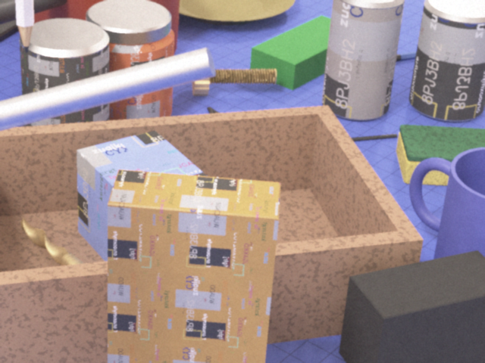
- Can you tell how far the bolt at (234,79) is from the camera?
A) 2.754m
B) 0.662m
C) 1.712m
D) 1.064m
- D)
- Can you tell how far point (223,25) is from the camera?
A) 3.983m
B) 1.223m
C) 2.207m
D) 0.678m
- B)
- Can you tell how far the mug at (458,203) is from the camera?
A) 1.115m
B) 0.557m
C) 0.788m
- C)
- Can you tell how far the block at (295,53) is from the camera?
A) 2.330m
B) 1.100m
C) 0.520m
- B)
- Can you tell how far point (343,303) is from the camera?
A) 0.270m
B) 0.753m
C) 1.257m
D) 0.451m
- B)
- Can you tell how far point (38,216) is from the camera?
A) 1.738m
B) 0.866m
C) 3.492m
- B)
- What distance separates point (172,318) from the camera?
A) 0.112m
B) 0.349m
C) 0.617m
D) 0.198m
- C)
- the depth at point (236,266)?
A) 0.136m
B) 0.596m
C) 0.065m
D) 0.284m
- B)
